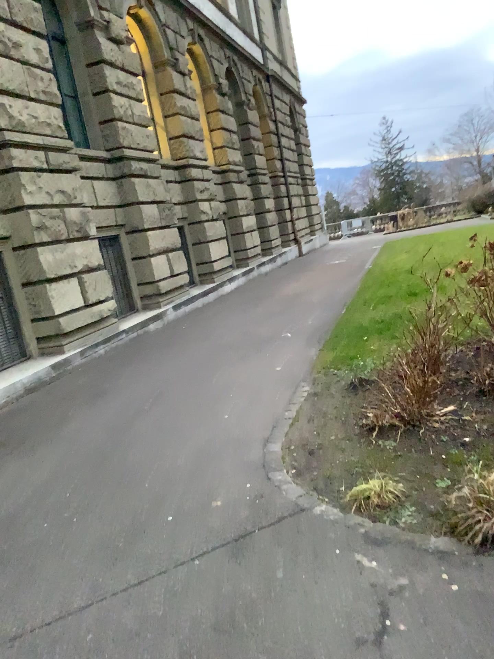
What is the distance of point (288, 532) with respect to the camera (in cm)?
274

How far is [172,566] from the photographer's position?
2.63 meters

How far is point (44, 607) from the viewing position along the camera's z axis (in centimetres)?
248

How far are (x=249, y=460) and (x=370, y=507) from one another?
1.07 metres

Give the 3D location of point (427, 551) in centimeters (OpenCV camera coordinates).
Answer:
(80, 100, 241)

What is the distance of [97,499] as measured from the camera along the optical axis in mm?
3508

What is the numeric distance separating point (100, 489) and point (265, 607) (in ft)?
5.79

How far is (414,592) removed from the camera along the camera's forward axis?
217cm

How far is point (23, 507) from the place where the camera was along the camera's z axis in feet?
11.7

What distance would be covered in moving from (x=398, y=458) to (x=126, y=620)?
1798 millimetres

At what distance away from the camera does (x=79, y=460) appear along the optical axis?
420 centimetres

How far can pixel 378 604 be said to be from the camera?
2.14 metres

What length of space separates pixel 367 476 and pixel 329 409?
1.25 m

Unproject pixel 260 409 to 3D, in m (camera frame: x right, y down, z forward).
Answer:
(0.12, 0.75, 4.75)

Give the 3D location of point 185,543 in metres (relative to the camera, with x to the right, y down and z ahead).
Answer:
(-0.31, 1.13, 2.81)

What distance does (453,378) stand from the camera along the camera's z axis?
3885mm

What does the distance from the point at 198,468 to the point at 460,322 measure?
229cm
